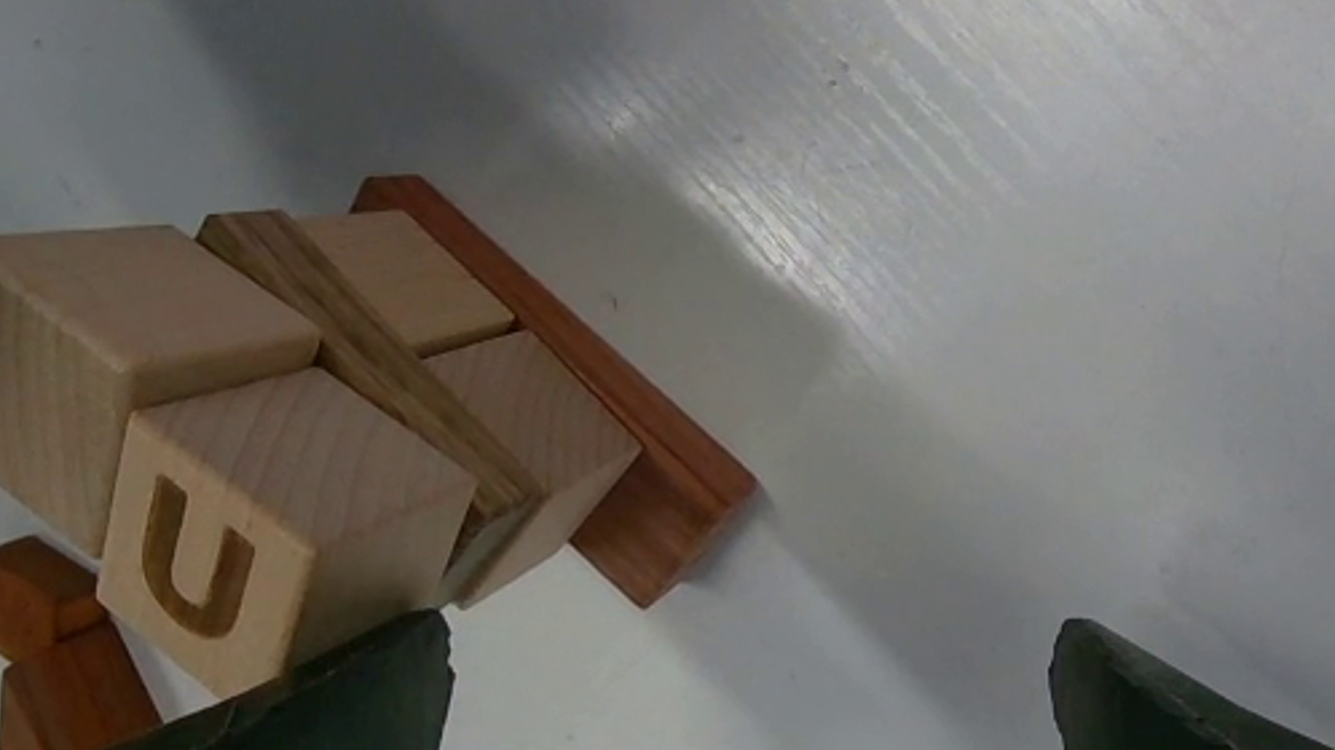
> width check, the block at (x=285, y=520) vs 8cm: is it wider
No
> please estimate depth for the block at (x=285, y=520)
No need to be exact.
12cm
